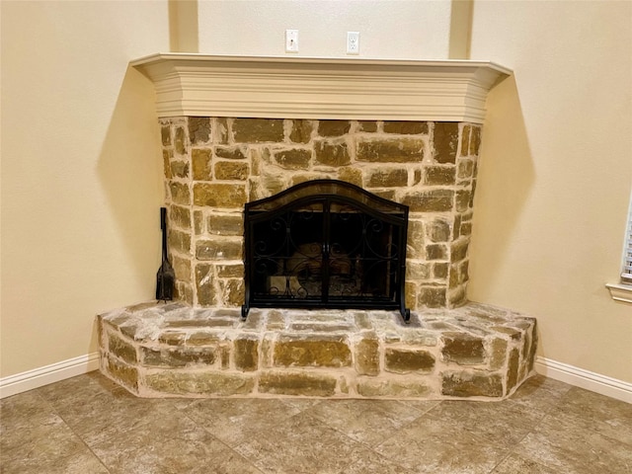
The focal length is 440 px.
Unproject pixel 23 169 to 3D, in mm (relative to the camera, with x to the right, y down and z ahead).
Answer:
(-1385, -320, 2070)

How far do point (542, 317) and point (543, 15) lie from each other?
1.58 metres

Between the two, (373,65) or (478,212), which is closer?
(373,65)

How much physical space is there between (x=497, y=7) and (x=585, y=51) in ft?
1.75

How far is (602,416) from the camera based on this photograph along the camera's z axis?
2039mm

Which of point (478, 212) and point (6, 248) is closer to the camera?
point (6, 248)

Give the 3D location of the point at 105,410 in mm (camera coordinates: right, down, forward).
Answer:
(-979, 805, 2033)

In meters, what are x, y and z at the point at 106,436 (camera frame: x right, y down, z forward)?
(-0.88, 0.84, 1.83)

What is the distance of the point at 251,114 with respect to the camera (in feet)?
7.60

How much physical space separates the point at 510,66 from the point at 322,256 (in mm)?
1446

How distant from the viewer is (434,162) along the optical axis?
7.83ft

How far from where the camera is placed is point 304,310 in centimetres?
248

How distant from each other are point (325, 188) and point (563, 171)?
48.7 inches

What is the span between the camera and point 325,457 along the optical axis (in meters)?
1.73

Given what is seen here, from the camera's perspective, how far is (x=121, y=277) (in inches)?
98.1

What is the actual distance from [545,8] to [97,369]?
304 cm

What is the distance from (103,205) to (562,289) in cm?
250

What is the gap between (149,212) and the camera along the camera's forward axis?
2559mm

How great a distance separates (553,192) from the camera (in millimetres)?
2293

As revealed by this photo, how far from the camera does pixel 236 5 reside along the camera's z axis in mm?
2375

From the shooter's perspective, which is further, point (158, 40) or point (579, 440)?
point (158, 40)
